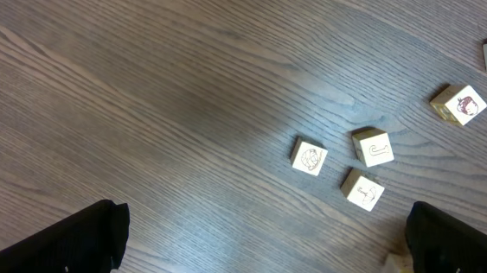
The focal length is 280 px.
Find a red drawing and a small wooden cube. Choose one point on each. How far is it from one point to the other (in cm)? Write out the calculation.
Red drawing: pixel (467, 107), depth ≈ 28.0 cm
Small wooden cube: pixel (371, 140), depth ≈ 28.9 cm
Offset in the image plane ≈ 10.0 cm
Depth offset = 28.9 - 28.0 = 0.9 cm
Total distance = √(offset in the image plane² + depth offset²) = √(10.0² + 0.9²) = 10.0 cm
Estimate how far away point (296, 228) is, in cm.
33.7
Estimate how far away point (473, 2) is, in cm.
29.6
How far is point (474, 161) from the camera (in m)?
0.317
